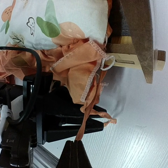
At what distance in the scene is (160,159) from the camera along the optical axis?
0.461 feet

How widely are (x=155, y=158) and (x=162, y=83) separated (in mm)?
119

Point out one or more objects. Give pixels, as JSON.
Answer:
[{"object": "thin orange tie strap", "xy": [83, 125]}]

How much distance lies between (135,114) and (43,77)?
146mm

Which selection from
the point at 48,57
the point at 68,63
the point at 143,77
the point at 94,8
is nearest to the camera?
the point at 94,8

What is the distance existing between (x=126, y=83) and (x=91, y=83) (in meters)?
0.107

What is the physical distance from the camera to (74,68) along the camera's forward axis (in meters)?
0.106

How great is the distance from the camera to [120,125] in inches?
7.30

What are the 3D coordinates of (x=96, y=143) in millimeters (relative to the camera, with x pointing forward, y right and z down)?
(204, 24, 110)

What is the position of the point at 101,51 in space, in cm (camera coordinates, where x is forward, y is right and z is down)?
(8.8, 1.3, -2.4)

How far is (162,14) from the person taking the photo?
15.7 centimetres

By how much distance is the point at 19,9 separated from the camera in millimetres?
118

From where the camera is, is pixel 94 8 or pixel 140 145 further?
pixel 140 145

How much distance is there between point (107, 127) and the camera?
19.8 centimetres

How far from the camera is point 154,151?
148 mm

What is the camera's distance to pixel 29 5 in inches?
4.12

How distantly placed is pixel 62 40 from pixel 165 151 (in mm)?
211

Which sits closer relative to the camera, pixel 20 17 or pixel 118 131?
pixel 20 17
